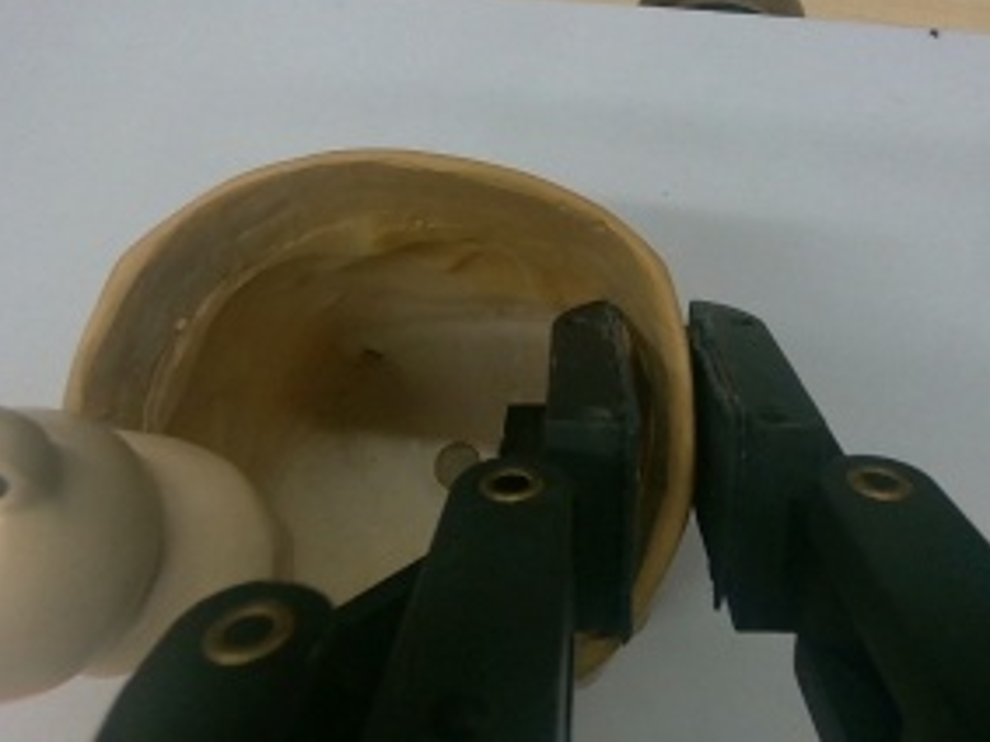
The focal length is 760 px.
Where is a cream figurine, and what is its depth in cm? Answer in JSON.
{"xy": [12, 540], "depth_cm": 6.3}
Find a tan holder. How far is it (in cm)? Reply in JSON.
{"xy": [376, 274], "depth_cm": 11.0}
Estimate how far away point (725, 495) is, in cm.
7.7
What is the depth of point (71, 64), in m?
0.20
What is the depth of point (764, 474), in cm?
7.4
